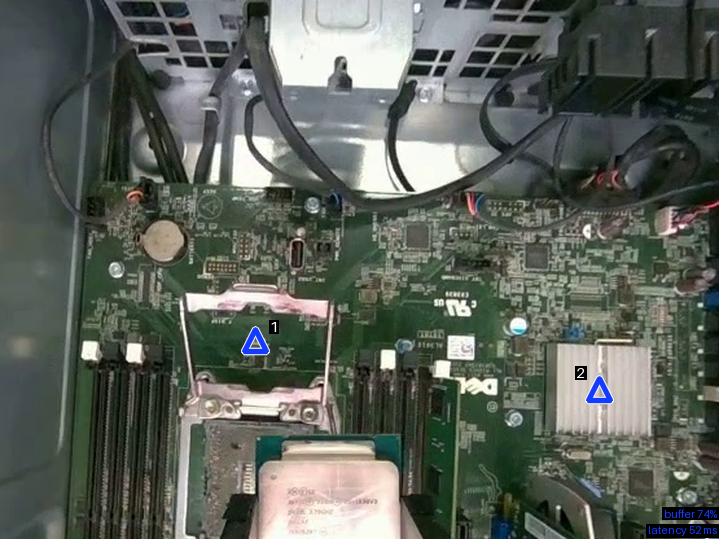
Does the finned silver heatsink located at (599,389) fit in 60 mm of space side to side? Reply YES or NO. YES
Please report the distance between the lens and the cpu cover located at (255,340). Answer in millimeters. 248 mm
